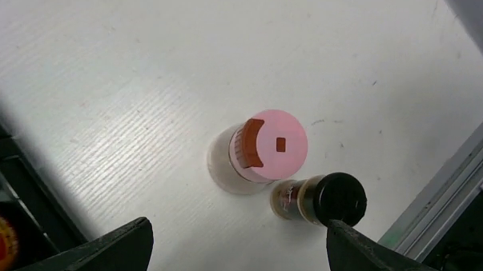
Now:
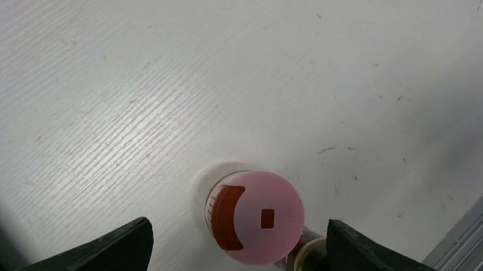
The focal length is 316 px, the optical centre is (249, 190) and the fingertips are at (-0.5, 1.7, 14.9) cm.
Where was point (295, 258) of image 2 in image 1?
[297, 193]
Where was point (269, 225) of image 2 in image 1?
[282, 149]
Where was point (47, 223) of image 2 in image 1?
[88, 175]
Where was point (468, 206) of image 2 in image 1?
[434, 174]
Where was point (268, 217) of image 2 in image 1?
[281, 144]
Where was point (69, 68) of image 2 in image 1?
[109, 48]
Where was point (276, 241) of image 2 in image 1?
[287, 162]
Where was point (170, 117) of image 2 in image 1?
[190, 91]
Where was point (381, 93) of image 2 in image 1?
[360, 78]
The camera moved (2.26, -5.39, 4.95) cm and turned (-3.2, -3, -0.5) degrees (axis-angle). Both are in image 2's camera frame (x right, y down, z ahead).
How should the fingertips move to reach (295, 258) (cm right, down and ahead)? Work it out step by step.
In image 1: (297, 193)
Lens distortion: small
Corrected for the turn = (297, 193) rotated by (3.2, 3, 0.5) degrees = (314, 176)
Shift in y = 176 − 258 = -82 px
Pixels from centre = 176 − 190 = -14 px
Depth = (focal length × move down − pixels from centre × move ahead) ÷ shift = (316 × (-5.39) − (-14) × 4.95) ÷ (-82) = (-1703.24 − (-69.3)) ÷ (-82) = -1633.94 ÷ (-82) = 19.9 cm
Right of the camera = (x − centre x) × depth ÷ focal length = (295 − 249) × 19.9 ÷ 316 = 2.9 cm
Down from the camera = (y − centre y) × depth ÷ focal length = (258 − 190) × 19.9 ÷ 316 = 4.3 cm
From the fingertips = (right, down, depth) − fingertips = (2.9, 4.3, 19.9) − (-0.5, 1.7, 14.9) = (3.4, 2.6, 5.0) cm
If I closed now, would that point be between the fingertips? no
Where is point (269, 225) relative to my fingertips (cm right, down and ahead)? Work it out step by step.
In image 1: (282, 149)
Lens distortion: small
Corrected for the turn = (282, 149) rotated by (3.2, 3, 0.5) degrees = (300, 131)
Shift in y = 131 − 225 = -94 px
Pixels from centre = 131 − 190 = -59 px
Depth = (focal length × move down − pixels from centre × move ahead) ÷ shift = (316 × (-5.39) − (-59) × 4.95) ÷ (-94) = (-1703.24 − (-292.05)) ÷ (-94) = -1411.19 ÷ (-94) = 15.0 cm
Right of the camera = (x − centre x) × depth ÷ focal length = (269 − 249) × 15.0 ÷ 316 = 0.9 cm
Down from the camera = (y − centre y) × depth ÷ focal length = (225 − 190) × 15.0 ÷ 316 = 1.7 cm
From the fingertips = (right, down, depth) − fingertips = (0.9, 1.7, 15.0) − (-0.5, 1.7, 14.9) = (1.4, 0.0, 0.1) cm
If I closed now, would that point be between the fingertips? yes
